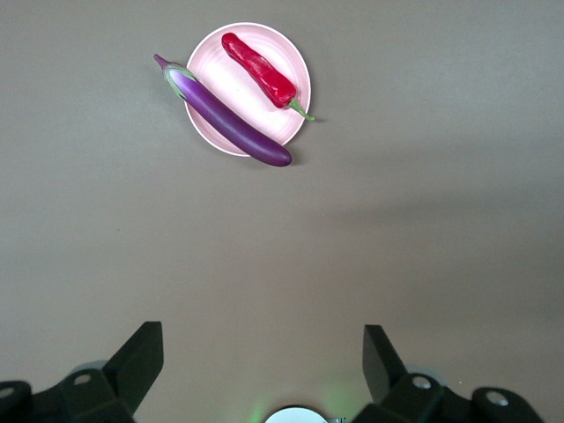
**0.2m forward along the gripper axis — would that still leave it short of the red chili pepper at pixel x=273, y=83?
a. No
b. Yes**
b.

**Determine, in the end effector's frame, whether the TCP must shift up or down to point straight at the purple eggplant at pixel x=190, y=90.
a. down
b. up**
b.

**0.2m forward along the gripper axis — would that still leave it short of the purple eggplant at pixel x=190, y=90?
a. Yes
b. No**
a.

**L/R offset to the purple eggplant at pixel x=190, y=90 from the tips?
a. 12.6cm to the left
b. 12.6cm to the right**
a.

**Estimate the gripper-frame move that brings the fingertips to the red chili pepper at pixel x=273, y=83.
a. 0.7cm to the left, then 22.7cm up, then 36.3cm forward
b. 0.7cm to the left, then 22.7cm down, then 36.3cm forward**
a.

